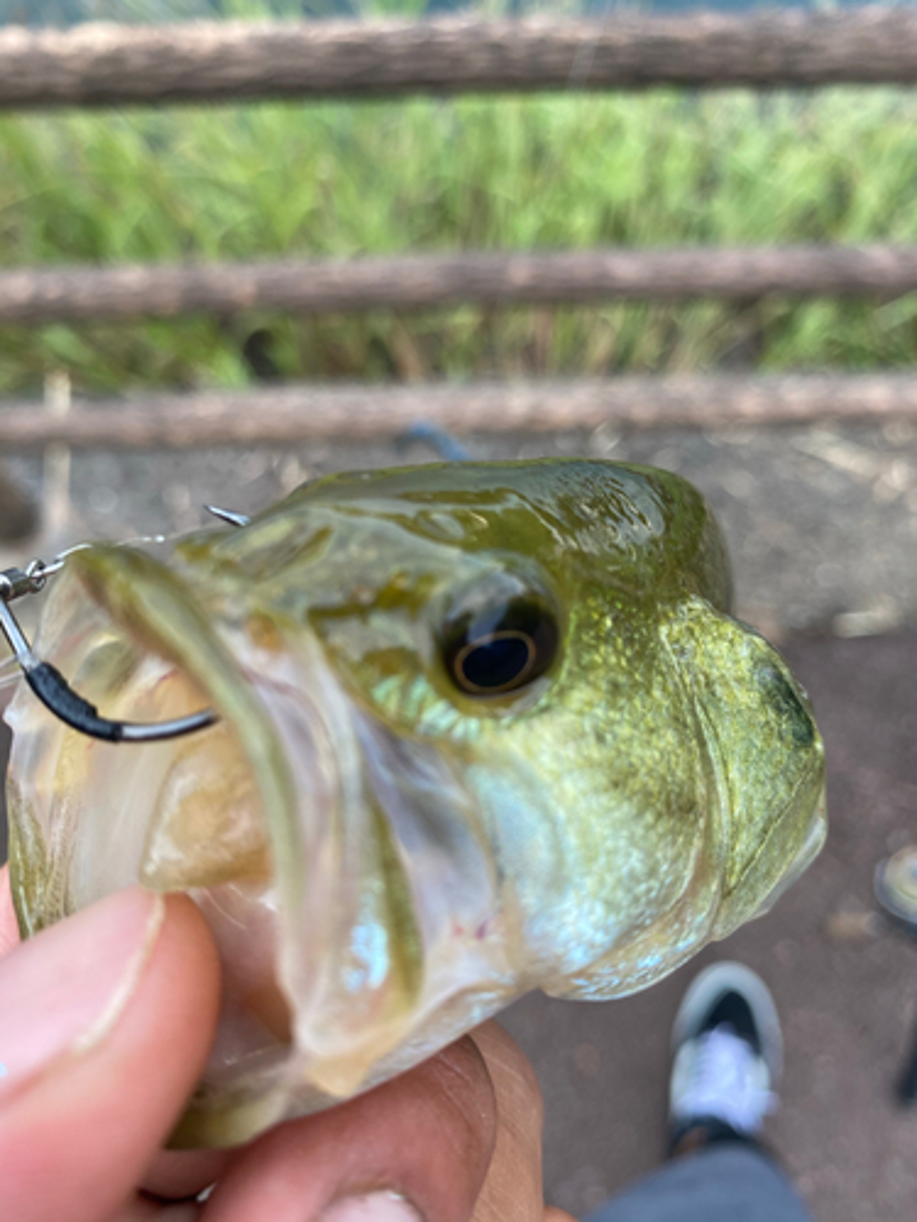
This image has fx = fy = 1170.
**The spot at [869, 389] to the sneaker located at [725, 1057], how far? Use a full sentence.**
distance from the spot at [869, 389] to the sneaker located at [725, 1057] is roughly 0.75 metres

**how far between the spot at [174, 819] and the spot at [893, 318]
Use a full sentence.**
The actual distance between the spot at [174, 819] and the spot at [893, 318] is close to 1.48 metres.

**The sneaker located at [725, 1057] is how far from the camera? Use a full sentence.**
Relative to the camera, the sneaker located at [725, 1057] sits at a depth of 1.17 metres.

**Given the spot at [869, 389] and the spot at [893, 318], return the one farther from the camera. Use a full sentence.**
Comparing the spot at [893, 318] and the spot at [869, 389], the more distant object is the spot at [893, 318].

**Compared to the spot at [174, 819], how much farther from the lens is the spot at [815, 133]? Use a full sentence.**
The depth gap between the spot at [174, 819] and the farther spot at [815, 133] is 1.23 metres.

